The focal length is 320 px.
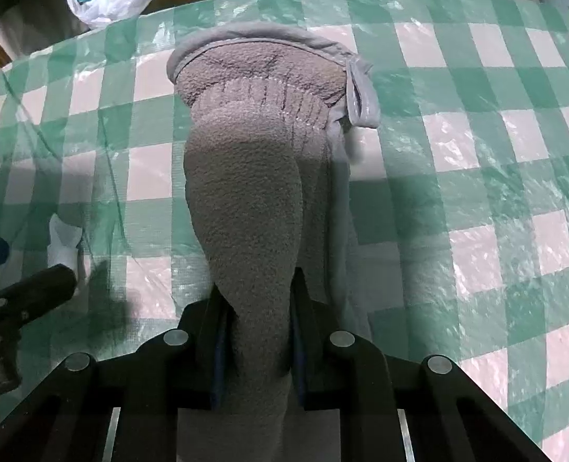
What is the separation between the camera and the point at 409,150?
0.546ft

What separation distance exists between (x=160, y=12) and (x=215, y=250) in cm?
19.3

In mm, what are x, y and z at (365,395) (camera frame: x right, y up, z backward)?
(17, -35, -60)

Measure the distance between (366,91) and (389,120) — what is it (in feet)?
0.191

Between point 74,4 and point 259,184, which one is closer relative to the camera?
point 259,184

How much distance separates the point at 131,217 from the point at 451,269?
6.99 inches

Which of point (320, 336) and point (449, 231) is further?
point (449, 231)

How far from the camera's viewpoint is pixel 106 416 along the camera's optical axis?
6.3cm

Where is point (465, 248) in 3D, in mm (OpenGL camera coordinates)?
(96, -11, -154)

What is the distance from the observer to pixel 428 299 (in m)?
0.151

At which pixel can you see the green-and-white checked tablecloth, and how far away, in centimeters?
[510, 151], 15.8 centimeters

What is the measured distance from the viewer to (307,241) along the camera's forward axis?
4.68 inches

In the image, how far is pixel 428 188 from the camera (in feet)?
0.532

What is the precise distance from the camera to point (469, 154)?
0.162 metres

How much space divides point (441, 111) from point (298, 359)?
0.163 meters

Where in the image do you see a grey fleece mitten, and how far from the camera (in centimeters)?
[253, 183], 9.4 centimeters

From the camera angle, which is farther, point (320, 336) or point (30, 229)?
point (30, 229)

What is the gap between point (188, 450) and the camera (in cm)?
8.9

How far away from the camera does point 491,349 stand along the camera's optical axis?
139 millimetres
